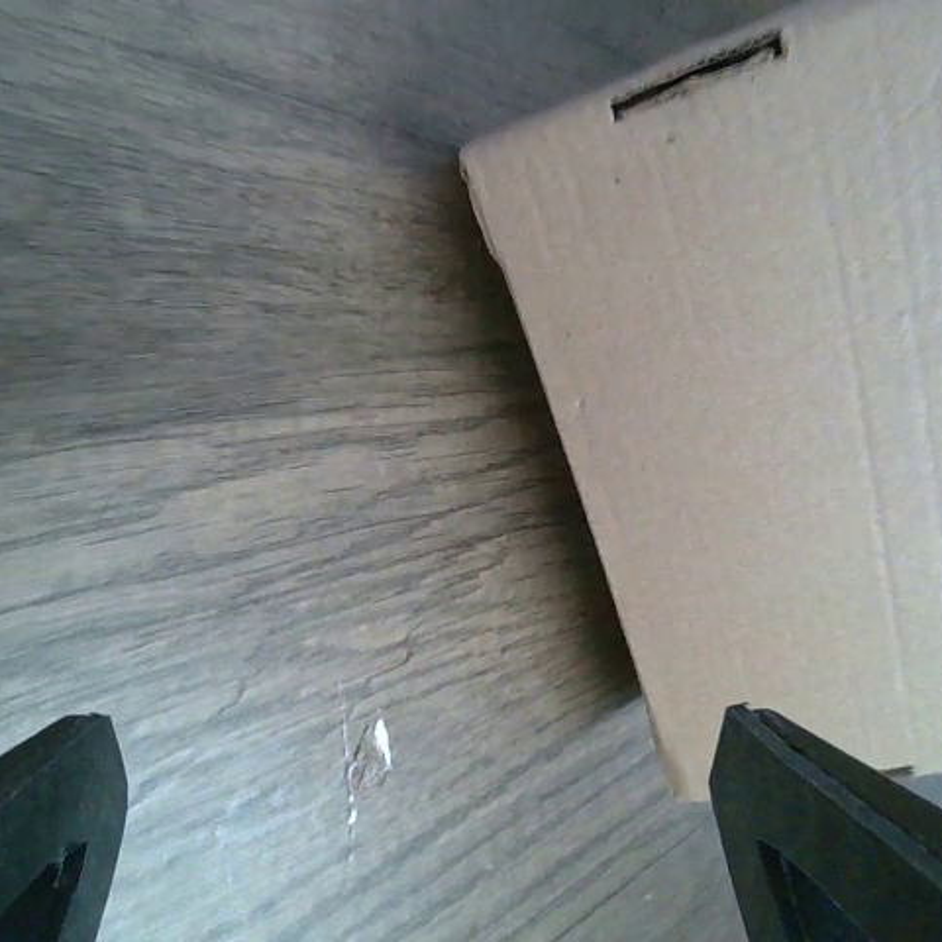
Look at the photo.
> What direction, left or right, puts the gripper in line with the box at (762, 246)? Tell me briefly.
Going by the photo, right.
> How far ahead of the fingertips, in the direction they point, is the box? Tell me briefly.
Approximately 77 millimetres.
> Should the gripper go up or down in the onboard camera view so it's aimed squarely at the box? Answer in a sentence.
Nudge it up.
